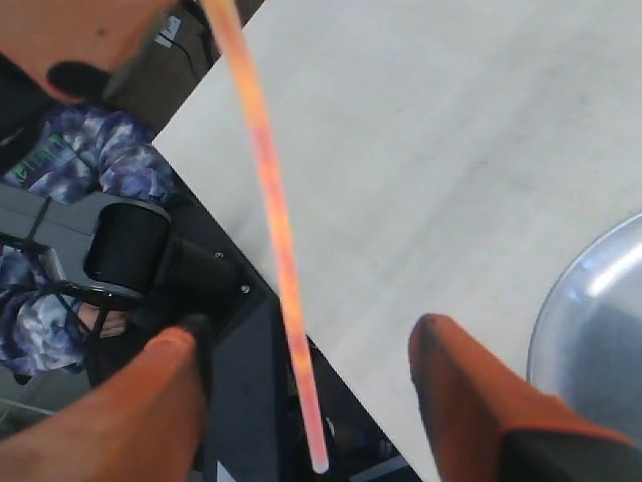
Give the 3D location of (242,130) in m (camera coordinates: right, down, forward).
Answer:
(-0.117, -0.136, 0.747)

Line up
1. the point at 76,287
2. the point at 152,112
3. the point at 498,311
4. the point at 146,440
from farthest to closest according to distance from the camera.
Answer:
the point at 152,112, the point at 76,287, the point at 498,311, the point at 146,440

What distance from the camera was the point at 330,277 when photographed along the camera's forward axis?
19.88 inches

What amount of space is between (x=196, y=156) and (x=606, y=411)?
0.66 meters

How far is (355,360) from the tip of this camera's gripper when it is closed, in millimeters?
337

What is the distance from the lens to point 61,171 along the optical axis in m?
1.29

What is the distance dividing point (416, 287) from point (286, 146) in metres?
0.30

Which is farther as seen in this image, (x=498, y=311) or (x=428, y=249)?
(x=428, y=249)

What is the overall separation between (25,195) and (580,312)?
445 mm

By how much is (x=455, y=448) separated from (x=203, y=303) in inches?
17.53

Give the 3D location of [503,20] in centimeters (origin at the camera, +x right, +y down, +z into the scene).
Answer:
(19.1, -20.8, 51.9)

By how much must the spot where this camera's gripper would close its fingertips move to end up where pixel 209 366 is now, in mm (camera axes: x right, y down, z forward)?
(-25, 1, -7)

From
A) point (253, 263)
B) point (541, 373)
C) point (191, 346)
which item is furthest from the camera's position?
point (253, 263)

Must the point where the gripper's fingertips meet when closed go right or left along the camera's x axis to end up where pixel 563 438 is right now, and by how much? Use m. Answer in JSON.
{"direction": "right", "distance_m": 0.034}

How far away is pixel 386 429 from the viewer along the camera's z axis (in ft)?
1.30

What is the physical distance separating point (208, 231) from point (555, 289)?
46.1 cm

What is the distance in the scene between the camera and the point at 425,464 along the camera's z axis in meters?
0.37

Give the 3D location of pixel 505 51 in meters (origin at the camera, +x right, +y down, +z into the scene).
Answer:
(0.185, -0.168, 0.498)

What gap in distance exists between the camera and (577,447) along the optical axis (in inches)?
2.63

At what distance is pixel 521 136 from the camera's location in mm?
441

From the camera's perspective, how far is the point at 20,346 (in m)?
1.20

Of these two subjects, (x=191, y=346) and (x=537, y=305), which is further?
(x=537, y=305)

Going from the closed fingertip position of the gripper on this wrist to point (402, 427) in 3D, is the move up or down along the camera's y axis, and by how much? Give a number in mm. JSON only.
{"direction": "down", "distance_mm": 130}

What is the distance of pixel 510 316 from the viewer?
0.38 metres

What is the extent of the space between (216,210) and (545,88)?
1.430ft

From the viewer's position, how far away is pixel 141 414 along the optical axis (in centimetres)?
7.5

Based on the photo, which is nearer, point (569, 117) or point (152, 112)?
point (569, 117)
